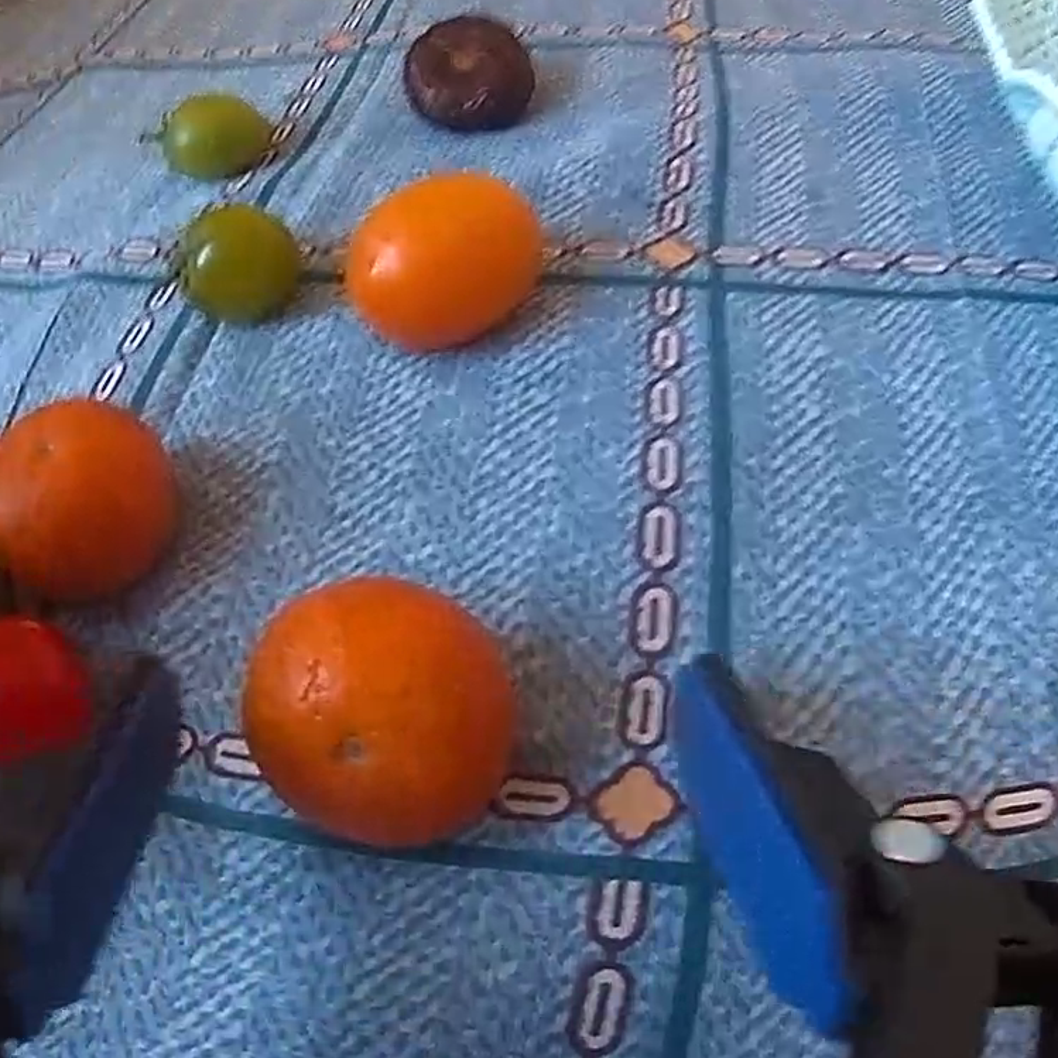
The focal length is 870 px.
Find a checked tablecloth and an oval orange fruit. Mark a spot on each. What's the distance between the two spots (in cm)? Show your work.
Checked tablecloth: at (923, 428), depth ≈ 15.2 cm
Oval orange fruit: at (444, 260), depth ≈ 17.2 cm
Difference across the image ≈ 10.1 cm
Depth difference = 17.2 − 15.2 = 2.0 cm
Distance = √(difference across the image² + depth difference²) = √(10.1² + 2.0²) = 10.3 cm
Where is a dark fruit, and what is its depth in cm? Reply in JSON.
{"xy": [468, 72], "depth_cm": 23.7}
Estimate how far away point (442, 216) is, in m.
0.174
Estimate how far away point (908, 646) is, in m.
0.126
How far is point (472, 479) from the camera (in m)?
0.165
